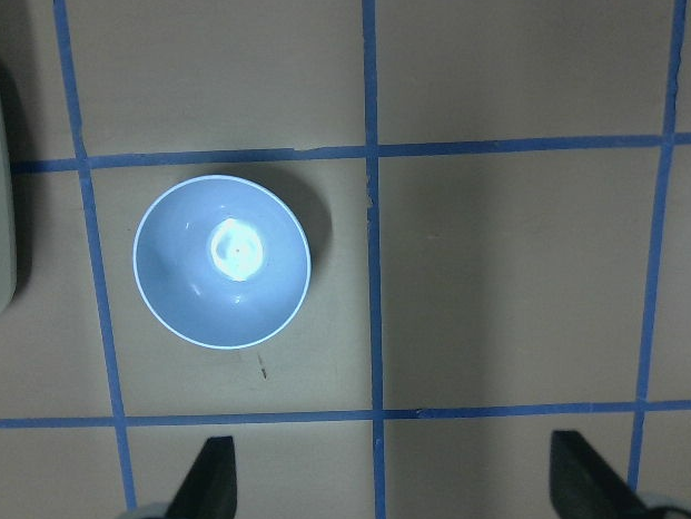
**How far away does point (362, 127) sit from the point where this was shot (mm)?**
~418 millimetres

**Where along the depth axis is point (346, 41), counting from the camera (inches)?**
~15.9 inches

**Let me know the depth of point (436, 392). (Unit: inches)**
~18.4 inches

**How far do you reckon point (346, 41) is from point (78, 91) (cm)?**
~21.9 centimetres

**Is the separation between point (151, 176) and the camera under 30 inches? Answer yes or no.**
yes

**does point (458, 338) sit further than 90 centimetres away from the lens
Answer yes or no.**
no

